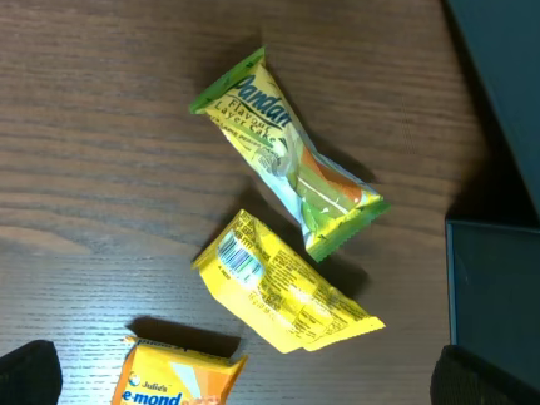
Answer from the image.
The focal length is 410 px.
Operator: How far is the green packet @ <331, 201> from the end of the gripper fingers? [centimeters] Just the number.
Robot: 14.8
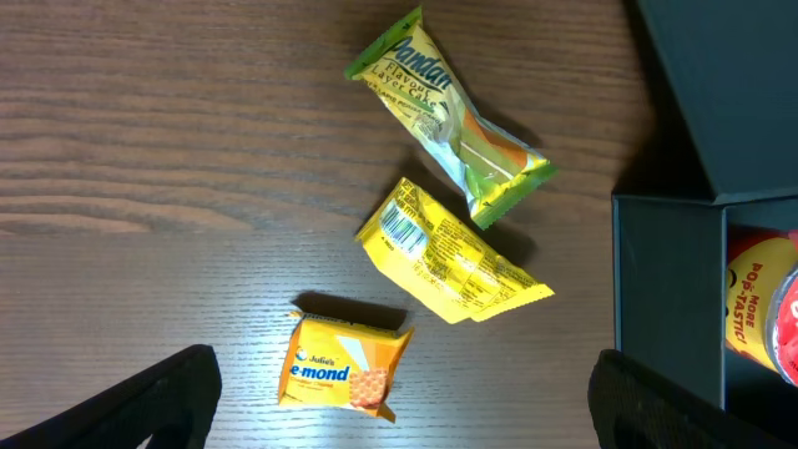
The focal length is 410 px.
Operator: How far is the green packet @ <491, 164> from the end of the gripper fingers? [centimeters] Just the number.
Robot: 14.6
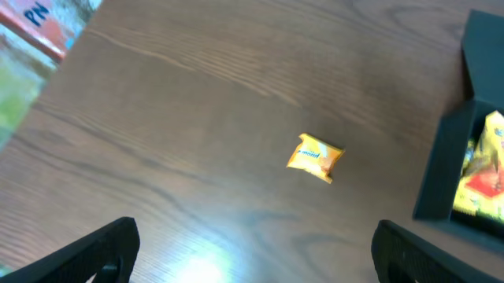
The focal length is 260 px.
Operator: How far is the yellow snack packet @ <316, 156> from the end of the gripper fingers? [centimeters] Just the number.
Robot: 32.5
